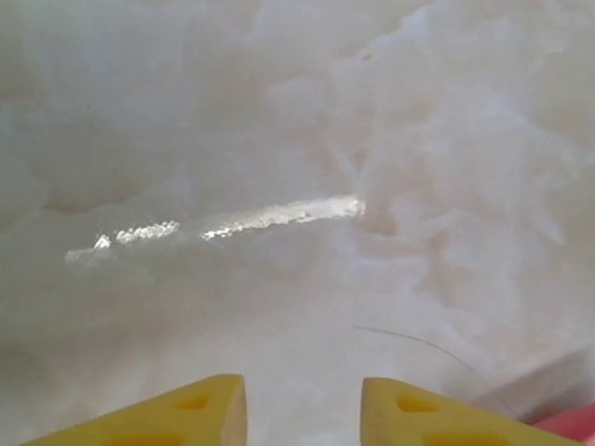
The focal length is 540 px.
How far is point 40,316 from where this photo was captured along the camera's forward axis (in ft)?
0.354

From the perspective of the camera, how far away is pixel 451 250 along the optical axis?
15.7 centimetres

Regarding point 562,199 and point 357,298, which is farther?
point 562,199

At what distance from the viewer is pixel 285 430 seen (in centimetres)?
13.4

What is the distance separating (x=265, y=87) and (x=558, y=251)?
11.5 cm

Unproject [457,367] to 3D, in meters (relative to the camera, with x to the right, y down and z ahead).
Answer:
(0.047, 0.042, 0.159)

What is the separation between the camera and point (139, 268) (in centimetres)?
11.6

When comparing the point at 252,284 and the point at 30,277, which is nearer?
the point at 30,277

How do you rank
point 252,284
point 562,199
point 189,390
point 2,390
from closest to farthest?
point 189,390 → point 2,390 → point 252,284 → point 562,199

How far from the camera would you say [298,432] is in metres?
0.136

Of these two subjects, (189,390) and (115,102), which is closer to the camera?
(189,390)

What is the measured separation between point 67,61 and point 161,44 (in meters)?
0.020

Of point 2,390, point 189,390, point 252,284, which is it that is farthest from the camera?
point 252,284

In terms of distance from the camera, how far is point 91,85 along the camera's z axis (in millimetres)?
110

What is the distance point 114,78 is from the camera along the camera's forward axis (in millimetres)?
112

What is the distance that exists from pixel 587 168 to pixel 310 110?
0.359 feet

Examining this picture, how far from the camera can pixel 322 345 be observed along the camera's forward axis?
138mm

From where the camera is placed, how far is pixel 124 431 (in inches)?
2.84

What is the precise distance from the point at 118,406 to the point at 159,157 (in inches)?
2.12

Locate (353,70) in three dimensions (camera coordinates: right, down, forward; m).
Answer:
(0.014, -0.039, 0.139)

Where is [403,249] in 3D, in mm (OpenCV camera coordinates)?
(29, 7, 148)

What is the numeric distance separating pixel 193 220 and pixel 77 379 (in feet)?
0.133

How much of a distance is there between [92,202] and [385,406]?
0.071m
